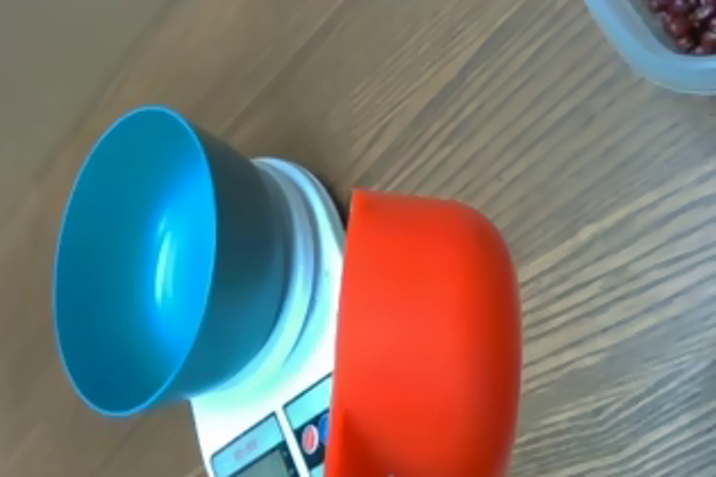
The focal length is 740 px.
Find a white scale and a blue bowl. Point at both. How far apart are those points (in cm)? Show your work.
White scale: pixel (264, 416), depth ≈ 42.0 cm
Blue bowl: pixel (173, 230), depth ≈ 46.5 cm
Difference across the image ≈ 12.5 cm
Depth difference = 46.5 - 42.0 = 4.5 cm
Distance = sqrt(difference across the image^2 + depth difference^2) = sqrt(12.5^2 + 4.5^2) = 13.3 cm
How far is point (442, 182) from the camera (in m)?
0.384
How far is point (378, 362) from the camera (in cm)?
10.5
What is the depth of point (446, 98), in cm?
39.0
